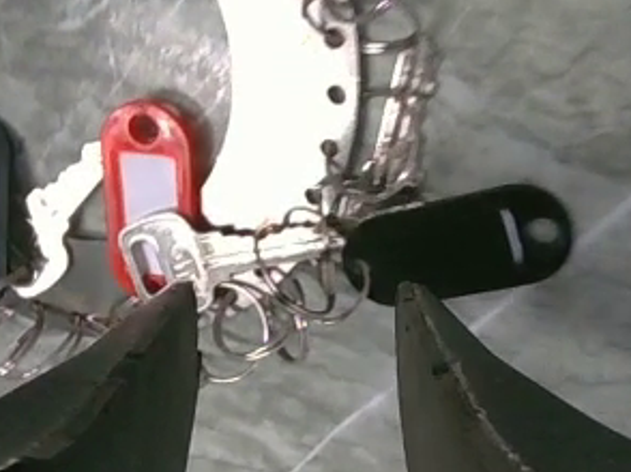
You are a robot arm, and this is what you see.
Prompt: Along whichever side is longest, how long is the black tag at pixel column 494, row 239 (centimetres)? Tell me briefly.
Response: Roughly 4.8 cm.

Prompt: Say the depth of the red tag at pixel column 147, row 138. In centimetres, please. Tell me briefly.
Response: Estimated at 18.8 cm.

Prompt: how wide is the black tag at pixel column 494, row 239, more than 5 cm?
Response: No

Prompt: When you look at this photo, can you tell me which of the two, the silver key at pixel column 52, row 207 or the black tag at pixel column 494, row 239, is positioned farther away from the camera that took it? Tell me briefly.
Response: The silver key is the more distant one.

